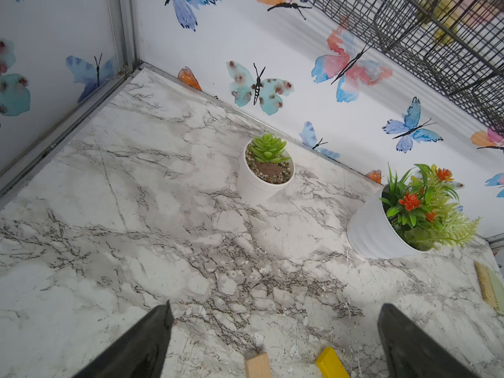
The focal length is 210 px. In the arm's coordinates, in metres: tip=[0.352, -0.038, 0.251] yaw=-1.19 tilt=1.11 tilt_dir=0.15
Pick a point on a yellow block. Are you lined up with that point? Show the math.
Yellow block: at (329, 364)
Spot straight below the gripper: (194, 334)
Gap right in the picture ≈ 0.196 m
Gap up in the picture ≈ -0.033 m
Picture right, in the arm's axes = (cos(yaw), sin(yaw)) = (cos(-1.19), sin(-1.19)) = (0.372, -0.928)
Picture up, in the arm's axes = (-sin(yaw), cos(yaw)) = (0.928, 0.372)
Move = gap right · picture right + gap up · picture up = 0.196 · (0.372, -0.928) + (-0.033) · (0.928, 0.372) = (0.042, -0.194) m
Target = tip + move = (0.352, -0.038) + (0.042, -0.194) = (0.394, -0.232) m
Length of the move = √(0.042² + (-0.194)²) = 0.198 m
Lined up (within 0.02 m)? 0.198 ≥ 0.02, so no
